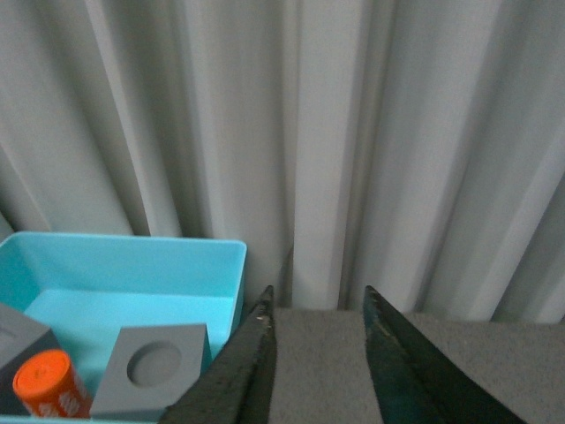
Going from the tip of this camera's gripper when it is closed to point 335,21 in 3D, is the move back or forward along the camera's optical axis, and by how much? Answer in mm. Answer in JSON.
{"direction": "forward", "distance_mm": 203}

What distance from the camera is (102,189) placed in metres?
0.431

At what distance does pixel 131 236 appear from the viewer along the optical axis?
477mm

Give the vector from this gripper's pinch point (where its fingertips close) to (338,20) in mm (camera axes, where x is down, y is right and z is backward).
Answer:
(-192, 40, -201)

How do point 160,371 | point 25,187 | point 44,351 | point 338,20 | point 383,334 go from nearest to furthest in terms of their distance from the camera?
point 383,334, point 338,20, point 160,371, point 44,351, point 25,187

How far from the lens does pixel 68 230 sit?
47.4 cm

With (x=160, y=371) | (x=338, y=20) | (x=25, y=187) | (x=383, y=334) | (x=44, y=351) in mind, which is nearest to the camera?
(x=383, y=334)

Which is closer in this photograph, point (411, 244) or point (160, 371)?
point (160, 371)

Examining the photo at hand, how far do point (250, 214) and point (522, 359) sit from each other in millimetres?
390

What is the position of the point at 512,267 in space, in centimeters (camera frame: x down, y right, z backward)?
(6.5, 29.4, -44.7)

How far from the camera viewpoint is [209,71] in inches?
13.53

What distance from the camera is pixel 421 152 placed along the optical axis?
382 mm

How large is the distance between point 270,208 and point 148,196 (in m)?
0.151

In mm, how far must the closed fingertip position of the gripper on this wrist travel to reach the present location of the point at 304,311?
417

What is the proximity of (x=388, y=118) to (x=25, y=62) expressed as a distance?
0.375m

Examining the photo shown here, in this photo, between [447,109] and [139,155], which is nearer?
[447,109]

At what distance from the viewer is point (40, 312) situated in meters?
0.487

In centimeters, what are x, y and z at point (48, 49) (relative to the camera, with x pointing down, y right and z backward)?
(-16.5, -23.2, -34.4)

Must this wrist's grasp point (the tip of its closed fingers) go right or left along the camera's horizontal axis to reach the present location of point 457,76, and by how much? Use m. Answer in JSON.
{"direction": "right", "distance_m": 0.156}

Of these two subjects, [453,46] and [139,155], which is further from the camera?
[139,155]

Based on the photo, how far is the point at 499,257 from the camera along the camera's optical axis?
44.0cm

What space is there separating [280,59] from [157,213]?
9.39 inches

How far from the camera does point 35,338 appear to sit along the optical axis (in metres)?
0.356

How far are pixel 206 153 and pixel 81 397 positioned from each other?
11.23 inches

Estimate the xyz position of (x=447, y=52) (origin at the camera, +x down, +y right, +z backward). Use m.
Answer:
(-0.152, 0.153, -0.324)

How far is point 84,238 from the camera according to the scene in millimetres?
474

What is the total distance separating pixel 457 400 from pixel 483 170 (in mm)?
431
